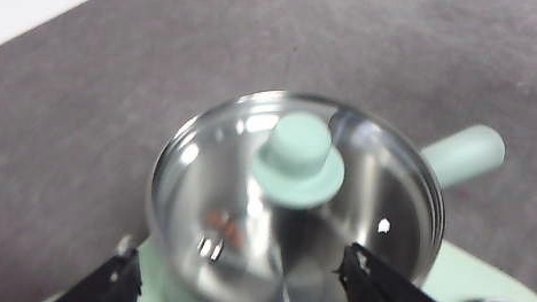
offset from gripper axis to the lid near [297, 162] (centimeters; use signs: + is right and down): +2.6, +3.1
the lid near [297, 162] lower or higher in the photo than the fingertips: higher
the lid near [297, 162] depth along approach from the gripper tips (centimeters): 13.2
